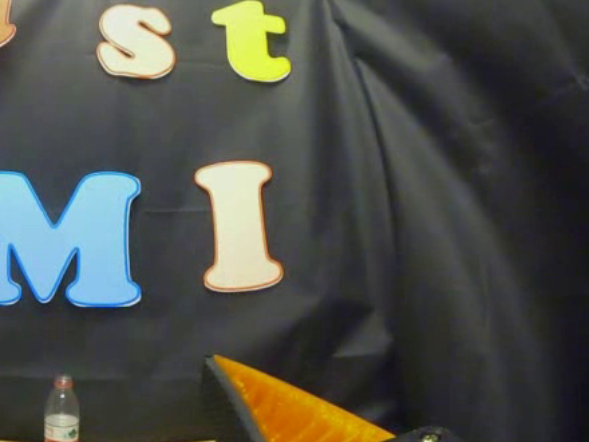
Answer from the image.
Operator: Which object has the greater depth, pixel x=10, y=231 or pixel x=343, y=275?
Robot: pixel x=343, y=275
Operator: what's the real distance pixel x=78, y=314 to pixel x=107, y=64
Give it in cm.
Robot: ~63.4cm
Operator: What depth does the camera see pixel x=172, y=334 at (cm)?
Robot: ~80.7cm
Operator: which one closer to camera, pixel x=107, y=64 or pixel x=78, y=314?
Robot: pixel x=78, y=314
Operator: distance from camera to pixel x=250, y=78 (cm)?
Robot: ~100.6cm
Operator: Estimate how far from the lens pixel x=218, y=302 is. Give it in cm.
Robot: ~85.3cm
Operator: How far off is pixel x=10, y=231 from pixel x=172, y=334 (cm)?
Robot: ~40.3cm
